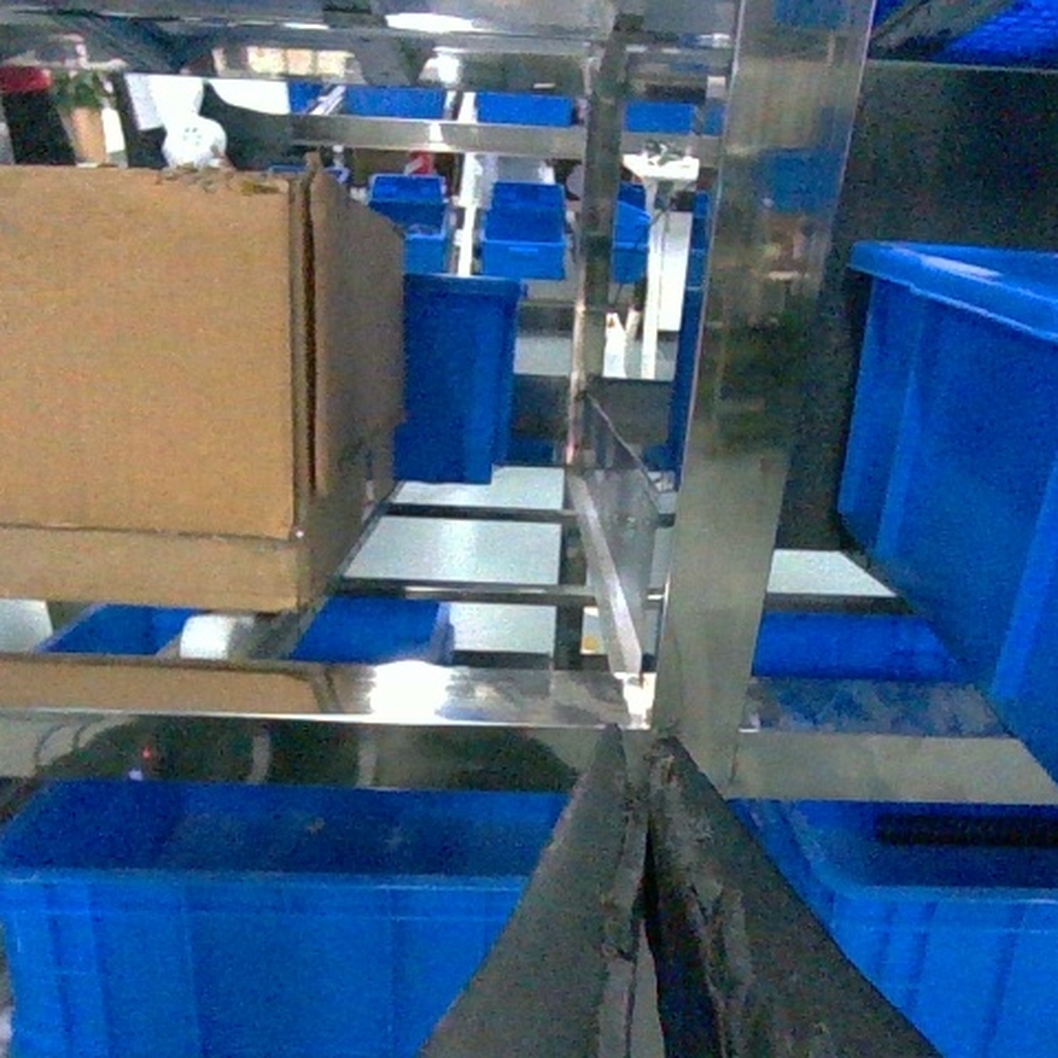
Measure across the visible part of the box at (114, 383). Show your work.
Physical size ≈ 18.6 cm
Edges: (107, 598), (121, 171)
Size in pixels = √((121 − 107)² + (598 − 171)²) = 427 px
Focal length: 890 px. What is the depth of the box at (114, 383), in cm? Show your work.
Depth = focal length × physical size ÷ size in pixels = 890 × 18.6 ÷ 427 = 38.8 cm
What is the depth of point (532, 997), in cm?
6.3
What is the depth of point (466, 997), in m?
0.063
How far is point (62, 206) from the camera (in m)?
0.354
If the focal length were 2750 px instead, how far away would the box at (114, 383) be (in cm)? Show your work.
Depth = focal length × physical size ÷ size in pixels = 2750 × 18.6 ÷ 427 = 119.8 cm
